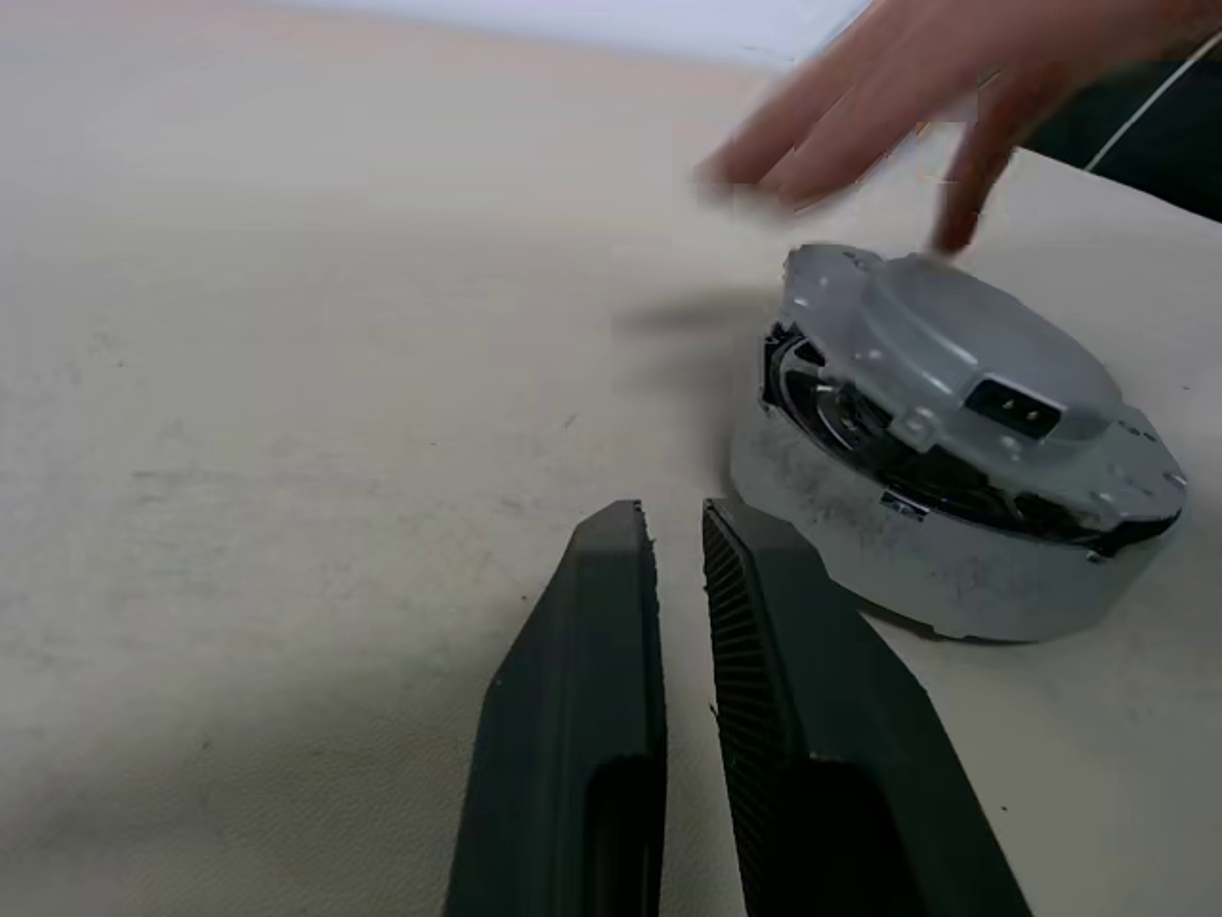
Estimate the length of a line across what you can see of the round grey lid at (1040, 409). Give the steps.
True size: about 8.9 cm
Endpoints: (787, 283), (1180, 480)
Apparent size = sqrt((1180 - 787)^2 + (480 - 283)^2) = 440 px
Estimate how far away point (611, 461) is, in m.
0.170
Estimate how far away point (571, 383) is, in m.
0.194
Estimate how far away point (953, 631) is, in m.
0.145
